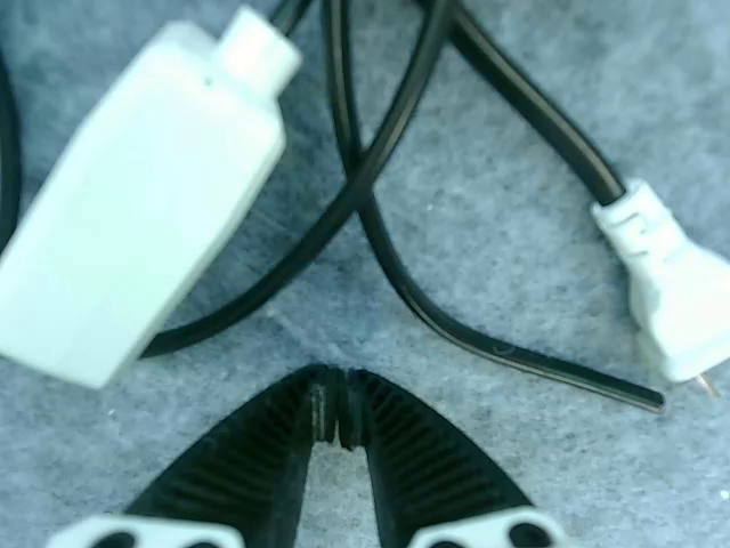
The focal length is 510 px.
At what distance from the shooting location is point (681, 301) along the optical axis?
110mm

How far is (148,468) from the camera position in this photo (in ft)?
0.50

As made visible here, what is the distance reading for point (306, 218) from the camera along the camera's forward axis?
0.12 metres

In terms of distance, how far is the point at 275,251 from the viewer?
0.415 feet

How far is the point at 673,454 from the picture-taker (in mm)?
143

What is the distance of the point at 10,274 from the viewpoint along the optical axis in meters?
0.10

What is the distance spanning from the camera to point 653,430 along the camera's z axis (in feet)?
0.46

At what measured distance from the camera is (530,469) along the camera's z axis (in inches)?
5.82

